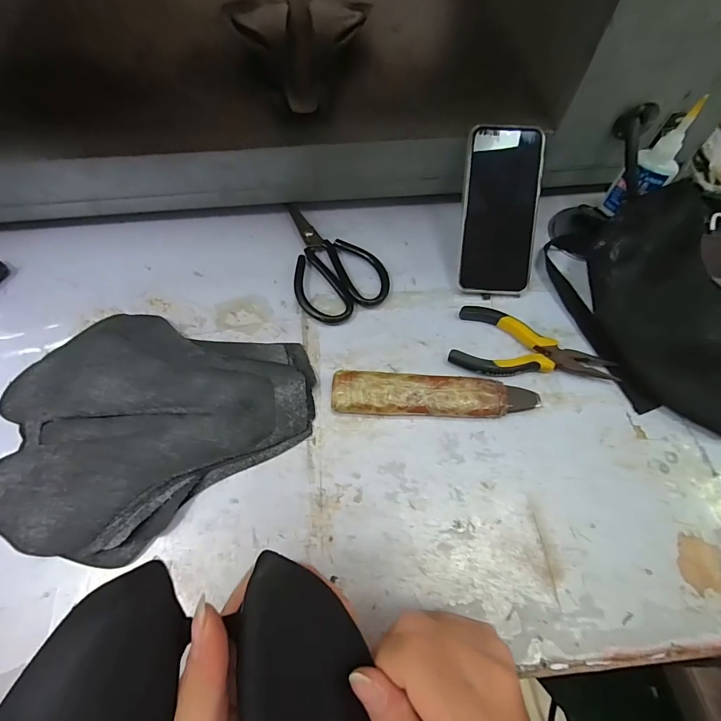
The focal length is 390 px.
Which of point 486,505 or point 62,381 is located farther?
point 62,381

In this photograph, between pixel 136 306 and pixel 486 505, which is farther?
pixel 136 306

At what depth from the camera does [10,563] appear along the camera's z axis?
12.32 inches

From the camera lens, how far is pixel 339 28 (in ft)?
1.500

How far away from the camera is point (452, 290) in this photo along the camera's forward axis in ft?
1.386

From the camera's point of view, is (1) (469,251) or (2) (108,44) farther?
(2) (108,44)

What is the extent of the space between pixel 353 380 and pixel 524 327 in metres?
0.180

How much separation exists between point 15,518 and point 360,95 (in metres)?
0.504

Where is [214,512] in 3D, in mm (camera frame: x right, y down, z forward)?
(-124, 129, 327)

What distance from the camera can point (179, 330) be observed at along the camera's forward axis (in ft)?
1.301

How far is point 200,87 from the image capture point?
43.5 centimetres

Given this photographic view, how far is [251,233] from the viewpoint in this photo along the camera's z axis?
456mm

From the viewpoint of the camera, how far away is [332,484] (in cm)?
33.6

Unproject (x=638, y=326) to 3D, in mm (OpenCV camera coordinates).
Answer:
(259, -32, 360)

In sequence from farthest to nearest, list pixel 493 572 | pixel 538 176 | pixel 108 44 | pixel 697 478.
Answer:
pixel 108 44
pixel 538 176
pixel 697 478
pixel 493 572

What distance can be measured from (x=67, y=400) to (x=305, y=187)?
1.038 feet

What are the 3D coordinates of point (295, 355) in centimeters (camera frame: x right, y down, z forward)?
(-6.5, -0.5, 38.6)

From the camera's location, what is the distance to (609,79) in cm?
36.2

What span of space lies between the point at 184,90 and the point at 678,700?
1.395m

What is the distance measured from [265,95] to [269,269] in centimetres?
18.4

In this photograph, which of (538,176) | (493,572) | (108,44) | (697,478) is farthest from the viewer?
(108,44)

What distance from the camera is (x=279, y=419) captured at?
350 mm

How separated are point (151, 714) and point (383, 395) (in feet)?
0.815
